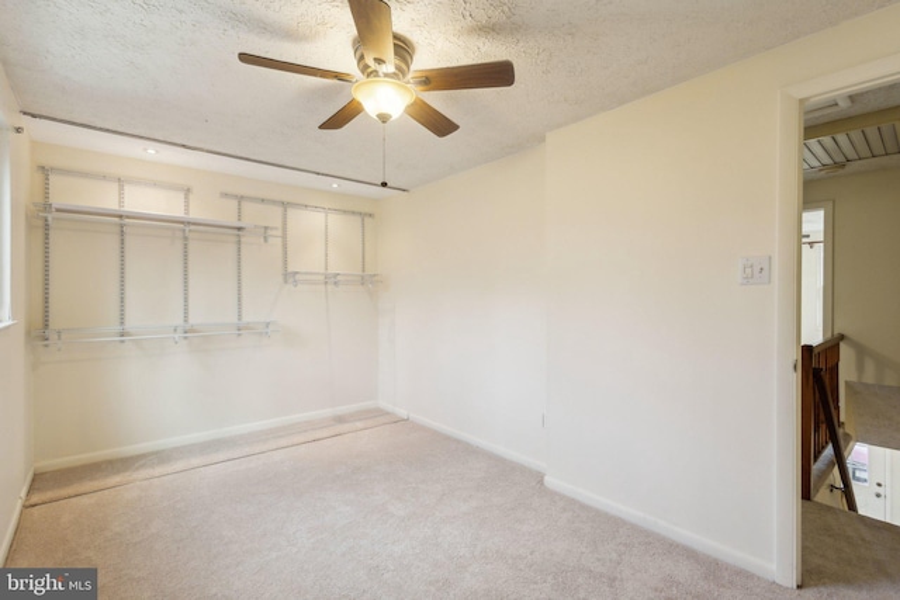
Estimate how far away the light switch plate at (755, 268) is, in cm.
187.5
